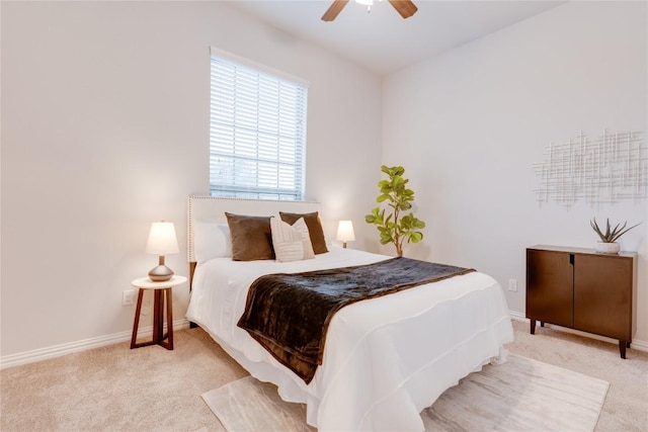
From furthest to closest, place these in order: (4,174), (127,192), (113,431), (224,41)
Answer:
(224,41), (127,192), (4,174), (113,431)

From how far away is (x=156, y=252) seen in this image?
2.35 metres

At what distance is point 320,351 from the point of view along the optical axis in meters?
1.35

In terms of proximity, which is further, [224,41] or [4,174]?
[224,41]

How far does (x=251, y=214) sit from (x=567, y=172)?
304 centimetres

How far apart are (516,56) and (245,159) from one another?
3.02 m

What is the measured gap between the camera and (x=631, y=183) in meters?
2.58

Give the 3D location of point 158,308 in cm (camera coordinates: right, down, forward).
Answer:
(-129, 72, 243)

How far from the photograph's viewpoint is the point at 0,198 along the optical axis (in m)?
2.05

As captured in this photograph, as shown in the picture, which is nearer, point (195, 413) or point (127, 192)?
point (195, 413)

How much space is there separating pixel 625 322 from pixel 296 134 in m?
3.40

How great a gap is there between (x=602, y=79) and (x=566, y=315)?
2.06 metres

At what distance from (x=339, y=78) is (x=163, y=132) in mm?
2345

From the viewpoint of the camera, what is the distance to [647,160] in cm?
252

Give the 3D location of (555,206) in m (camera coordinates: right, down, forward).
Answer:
(2.21, -0.09, 2.98)

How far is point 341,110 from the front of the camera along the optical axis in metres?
4.10

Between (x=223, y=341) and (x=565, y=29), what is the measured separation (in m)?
4.03

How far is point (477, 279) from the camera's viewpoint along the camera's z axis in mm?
2049

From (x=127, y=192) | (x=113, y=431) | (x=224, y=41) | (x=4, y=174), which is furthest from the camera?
(x=224, y=41)

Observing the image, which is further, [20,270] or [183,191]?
[183,191]

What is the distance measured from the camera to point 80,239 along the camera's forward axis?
234 centimetres

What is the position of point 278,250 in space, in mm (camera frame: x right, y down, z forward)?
(-373, 285, 2584)

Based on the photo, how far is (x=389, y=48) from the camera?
3.80m
